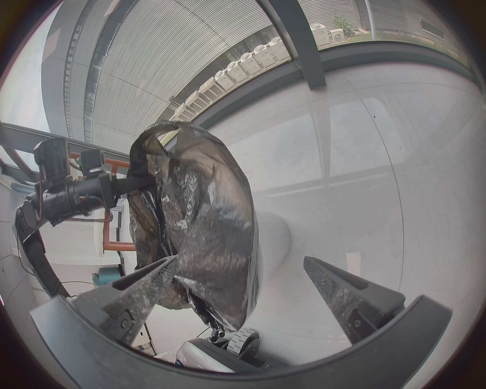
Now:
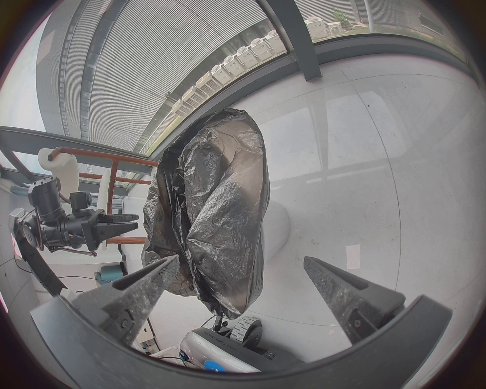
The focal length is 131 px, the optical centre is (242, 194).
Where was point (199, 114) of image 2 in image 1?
[201, 119]
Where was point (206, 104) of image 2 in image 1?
[210, 109]
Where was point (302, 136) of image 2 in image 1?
[304, 143]
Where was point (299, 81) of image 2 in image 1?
[303, 89]
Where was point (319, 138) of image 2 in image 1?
[321, 145]
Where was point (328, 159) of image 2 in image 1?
[330, 167]
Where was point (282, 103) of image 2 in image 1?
[284, 110]
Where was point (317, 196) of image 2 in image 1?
[318, 205]
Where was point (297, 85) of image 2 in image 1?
[301, 93]
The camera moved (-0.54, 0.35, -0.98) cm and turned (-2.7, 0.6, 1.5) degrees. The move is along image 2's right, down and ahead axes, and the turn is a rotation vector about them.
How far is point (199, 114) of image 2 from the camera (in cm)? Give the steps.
In image 1: (201, 119)
Lens distortion: too large to triangulate
Estimated depth ≈ 63.3 cm
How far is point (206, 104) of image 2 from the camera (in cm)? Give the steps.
In image 1: (210, 109)
Lens distortion: too large to triangulate
Estimated depth ≈ 61.9 cm
